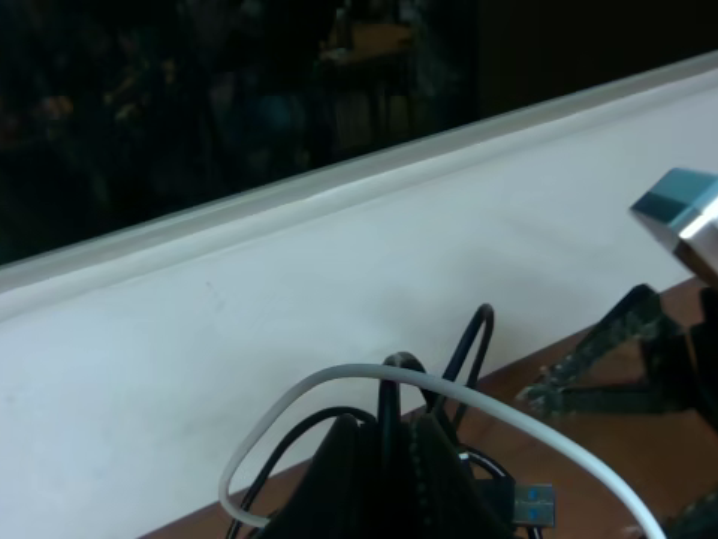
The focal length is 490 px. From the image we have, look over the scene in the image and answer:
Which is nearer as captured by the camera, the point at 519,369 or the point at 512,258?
the point at 512,258

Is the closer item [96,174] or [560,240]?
[96,174]

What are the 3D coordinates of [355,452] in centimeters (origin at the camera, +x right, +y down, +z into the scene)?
(0.0, 2.9, 7.8)

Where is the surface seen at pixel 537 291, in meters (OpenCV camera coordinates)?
(0.256, 0.031, 0.680)

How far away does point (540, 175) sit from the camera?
1.872ft

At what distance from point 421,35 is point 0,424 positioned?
59.3 centimetres

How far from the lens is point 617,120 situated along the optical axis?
0.577 meters

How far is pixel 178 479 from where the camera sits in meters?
0.598

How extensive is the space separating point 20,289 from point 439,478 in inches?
18.44

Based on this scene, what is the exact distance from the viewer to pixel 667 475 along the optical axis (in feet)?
1.874

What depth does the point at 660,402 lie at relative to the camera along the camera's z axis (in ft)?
0.774

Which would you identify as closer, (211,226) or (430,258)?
(211,226)

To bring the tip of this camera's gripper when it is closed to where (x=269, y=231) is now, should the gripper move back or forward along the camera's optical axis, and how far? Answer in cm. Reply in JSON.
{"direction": "forward", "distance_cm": 38.1}

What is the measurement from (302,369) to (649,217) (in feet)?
1.525

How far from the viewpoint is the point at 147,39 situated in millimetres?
532

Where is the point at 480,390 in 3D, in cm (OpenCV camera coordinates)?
(18.2, 17.9, 71.5)

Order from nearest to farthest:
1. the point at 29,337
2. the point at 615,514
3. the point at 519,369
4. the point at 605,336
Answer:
the point at 605,336, the point at 29,337, the point at 615,514, the point at 519,369

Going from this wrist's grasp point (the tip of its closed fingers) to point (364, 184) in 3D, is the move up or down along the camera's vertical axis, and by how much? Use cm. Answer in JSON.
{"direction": "up", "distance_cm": 11.9}

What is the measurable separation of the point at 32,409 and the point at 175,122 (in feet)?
1.085

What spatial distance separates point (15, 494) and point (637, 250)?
0.855 metres

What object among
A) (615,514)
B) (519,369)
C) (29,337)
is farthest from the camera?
(519,369)

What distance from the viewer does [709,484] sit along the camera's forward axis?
21.76 inches

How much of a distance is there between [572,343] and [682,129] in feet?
1.142

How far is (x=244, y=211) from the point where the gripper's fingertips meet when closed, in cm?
40.5

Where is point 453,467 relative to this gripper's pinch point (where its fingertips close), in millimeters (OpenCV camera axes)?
(9, -4, -24)

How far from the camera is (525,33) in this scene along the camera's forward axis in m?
0.568

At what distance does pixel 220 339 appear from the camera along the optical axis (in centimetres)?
51.7
